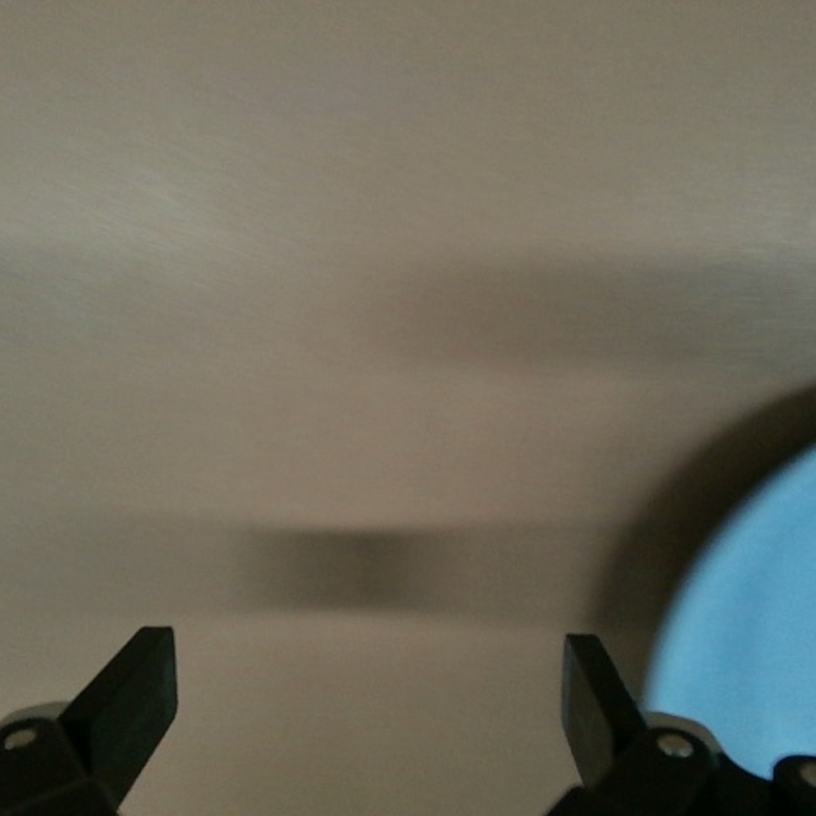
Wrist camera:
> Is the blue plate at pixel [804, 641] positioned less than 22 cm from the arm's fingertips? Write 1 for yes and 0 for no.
1
